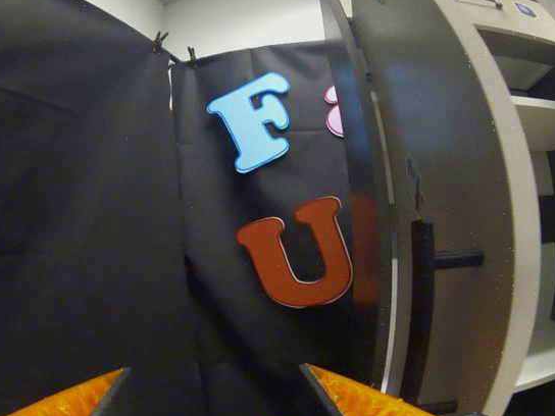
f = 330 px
**Question:** I'd like the distance from the camera to point (x=351, y=73).
**Answer:** 393 mm

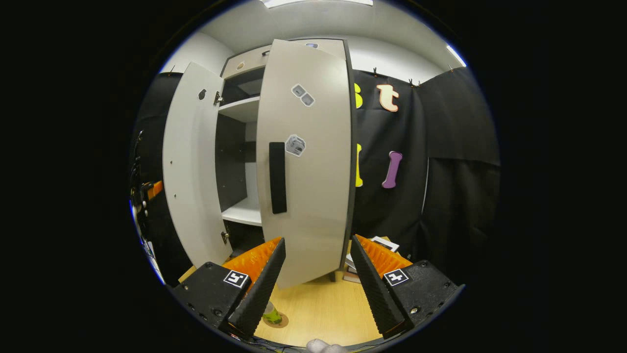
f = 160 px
**Question:** I'd like the distance from the camera to point (x=432, y=204).
**Answer:** 911 mm

